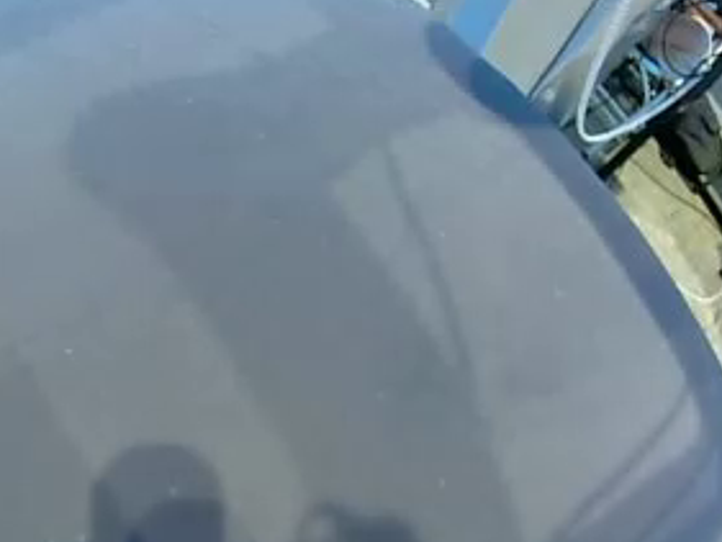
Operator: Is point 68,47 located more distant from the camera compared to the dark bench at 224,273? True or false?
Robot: True
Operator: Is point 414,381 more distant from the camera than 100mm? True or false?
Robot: True
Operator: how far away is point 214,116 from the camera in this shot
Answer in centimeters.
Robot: 38.2cm.
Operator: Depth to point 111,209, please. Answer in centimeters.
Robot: It's 32.2cm away.
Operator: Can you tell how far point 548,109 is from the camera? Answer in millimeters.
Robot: Approximately 929mm.
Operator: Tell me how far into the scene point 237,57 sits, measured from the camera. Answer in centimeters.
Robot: Close to 42.1cm.
